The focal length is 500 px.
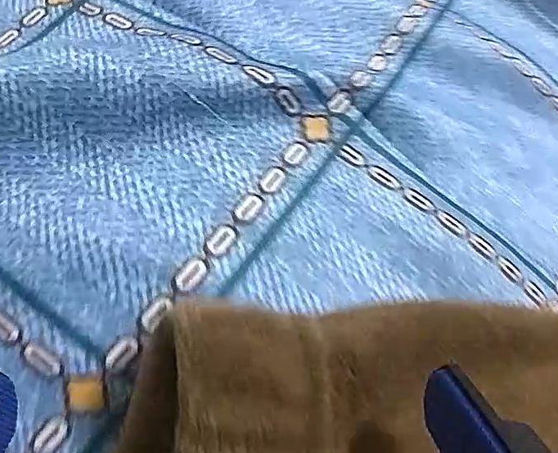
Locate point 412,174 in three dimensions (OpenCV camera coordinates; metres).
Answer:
(0.055, -0.021, 0.202)

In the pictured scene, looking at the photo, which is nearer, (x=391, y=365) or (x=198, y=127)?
(x=391, y=365)

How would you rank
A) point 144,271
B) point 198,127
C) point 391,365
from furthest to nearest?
point 198,127, point 144,271, point 391,365

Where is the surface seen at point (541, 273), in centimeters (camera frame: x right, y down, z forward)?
(11.7, 2.0, 20.2)

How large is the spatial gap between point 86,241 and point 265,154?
7.2 cm

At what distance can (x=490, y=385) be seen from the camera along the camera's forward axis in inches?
5.31

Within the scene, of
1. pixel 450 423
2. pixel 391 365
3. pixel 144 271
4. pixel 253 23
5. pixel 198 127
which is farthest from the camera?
pixel 253 23

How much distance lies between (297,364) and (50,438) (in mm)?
73

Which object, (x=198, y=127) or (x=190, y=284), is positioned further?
(x=198, y=127)

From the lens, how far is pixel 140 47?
180 millimetres

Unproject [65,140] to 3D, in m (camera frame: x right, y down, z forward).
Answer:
(-0.072, -0.030, 0.159)

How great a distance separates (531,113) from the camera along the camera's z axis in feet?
0.809

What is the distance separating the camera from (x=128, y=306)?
0.145 m

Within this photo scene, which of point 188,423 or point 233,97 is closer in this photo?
point 188,423

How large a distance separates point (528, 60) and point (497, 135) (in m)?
0.073

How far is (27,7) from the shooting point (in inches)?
7.26

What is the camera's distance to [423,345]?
13.2cm

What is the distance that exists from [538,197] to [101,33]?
0.212m

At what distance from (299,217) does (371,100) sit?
0.228ft

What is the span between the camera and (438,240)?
0.191 m

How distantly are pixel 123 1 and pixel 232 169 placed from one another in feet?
0.319

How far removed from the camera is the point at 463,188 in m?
0.208

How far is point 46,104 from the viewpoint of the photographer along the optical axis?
157 mm
